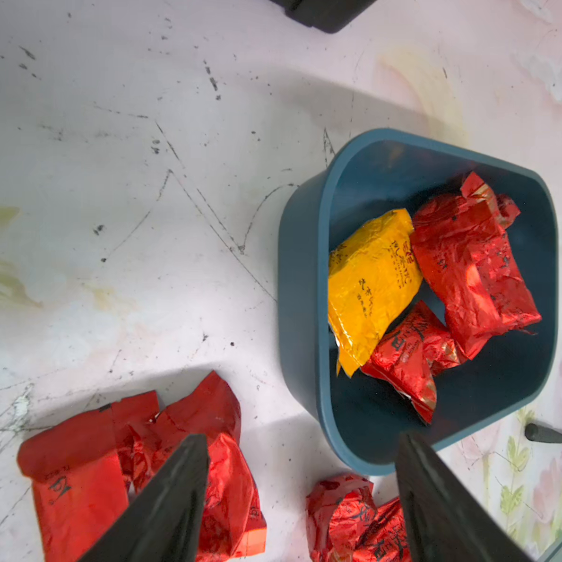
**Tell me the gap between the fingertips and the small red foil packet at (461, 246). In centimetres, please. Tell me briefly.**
My estimate: 17.3 centimeters.

